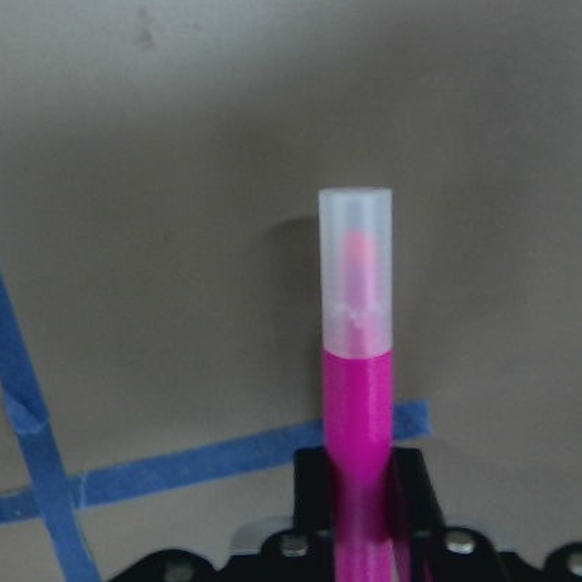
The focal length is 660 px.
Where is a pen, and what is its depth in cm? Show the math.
Location: (354, 215)
Opposite edges: (324, 389), (392, 389)
Span in pixels = 392 − 324 = 68 px
Real span ≈ 1.5 cm
Distance = focal length × real span / span in pixels = 660 × 1.5 / 68 = 14.6 cm
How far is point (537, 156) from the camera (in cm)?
15.7
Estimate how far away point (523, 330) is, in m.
0.164
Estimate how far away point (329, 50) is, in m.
0.158
